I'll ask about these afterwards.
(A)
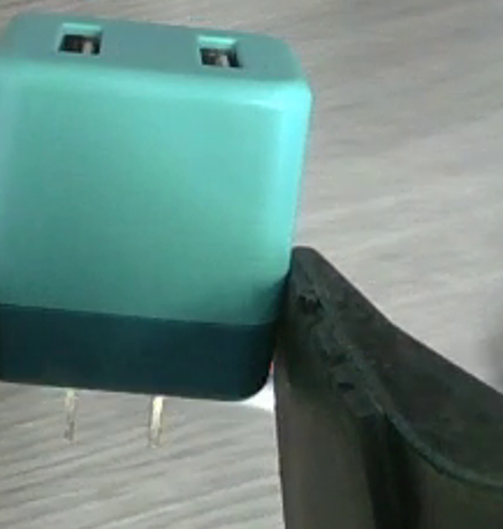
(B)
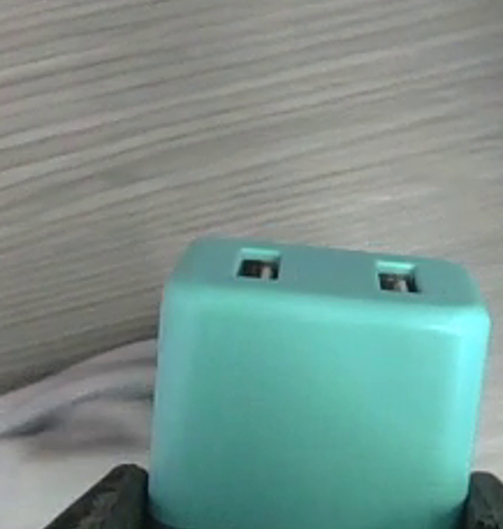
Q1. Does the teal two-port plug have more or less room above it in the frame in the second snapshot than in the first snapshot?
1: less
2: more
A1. 2

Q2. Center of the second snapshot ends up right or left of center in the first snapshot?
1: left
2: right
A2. 1

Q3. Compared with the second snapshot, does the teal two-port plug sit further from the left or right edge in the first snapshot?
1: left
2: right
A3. 2

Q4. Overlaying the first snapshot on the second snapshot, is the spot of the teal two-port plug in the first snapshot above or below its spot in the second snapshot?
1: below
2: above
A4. 2

